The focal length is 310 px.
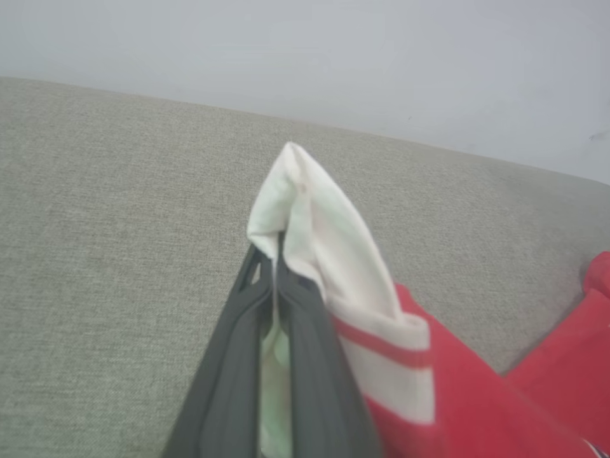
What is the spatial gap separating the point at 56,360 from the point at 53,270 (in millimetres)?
49

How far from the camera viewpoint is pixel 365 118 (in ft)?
1.81

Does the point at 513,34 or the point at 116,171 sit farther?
the point at 513,34

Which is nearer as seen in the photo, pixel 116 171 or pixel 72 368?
pixel 72 368

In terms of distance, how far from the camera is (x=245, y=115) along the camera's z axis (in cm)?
33.3

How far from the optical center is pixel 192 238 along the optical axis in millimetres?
189

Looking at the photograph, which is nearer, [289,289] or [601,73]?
[289,289]

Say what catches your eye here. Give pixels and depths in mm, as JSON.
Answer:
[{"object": "pale wall", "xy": [330, 56], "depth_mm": 471}]

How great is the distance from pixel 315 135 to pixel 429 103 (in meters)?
0.32

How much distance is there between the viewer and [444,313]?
0.20 m

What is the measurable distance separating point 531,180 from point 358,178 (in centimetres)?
26.7

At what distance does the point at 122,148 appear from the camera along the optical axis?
23.6 cm

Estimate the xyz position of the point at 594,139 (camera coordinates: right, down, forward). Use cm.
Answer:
(62.2, -19.2, 66.3)

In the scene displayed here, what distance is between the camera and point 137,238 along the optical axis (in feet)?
0.59

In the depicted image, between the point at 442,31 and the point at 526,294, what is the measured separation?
42.5 centimetres

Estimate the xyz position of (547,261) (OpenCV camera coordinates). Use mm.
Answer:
(206, 28, 269)

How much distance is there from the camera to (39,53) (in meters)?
0.40

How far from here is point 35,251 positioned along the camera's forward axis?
15.7 centimetres
